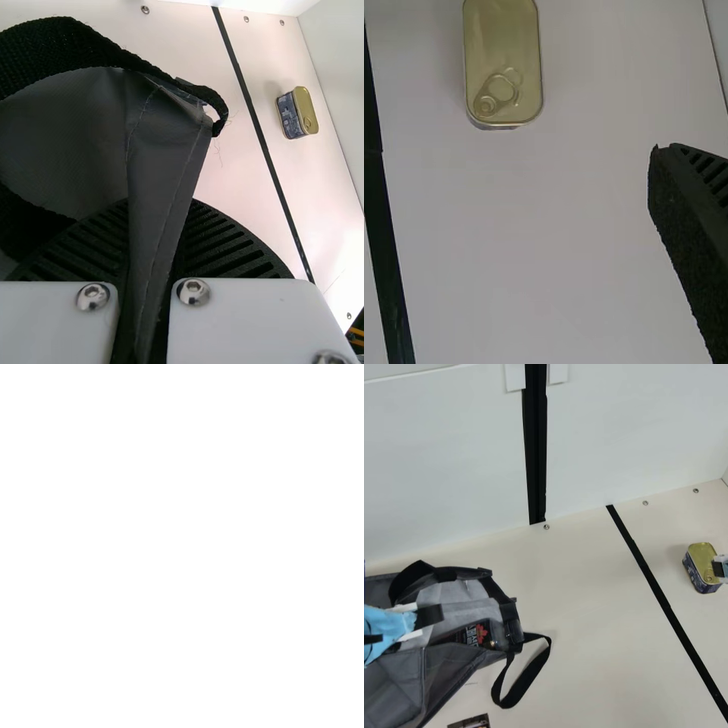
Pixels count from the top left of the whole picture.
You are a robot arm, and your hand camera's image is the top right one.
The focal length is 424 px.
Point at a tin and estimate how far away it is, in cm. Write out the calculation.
Location: (504, 51)
Opposite edges: (463, 60), (539, 57)
Size in pixels = √((539 − 463)² + (60 − 57)²) = 76 px
Physical size ≈ 5.4 cm
Depth = focal length × physical size ÷ size in pixels = 424 × 5.4 ÷ 76 = 30.1 cm
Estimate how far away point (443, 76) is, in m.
0.337
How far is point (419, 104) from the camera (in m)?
0.330
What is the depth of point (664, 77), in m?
0.378
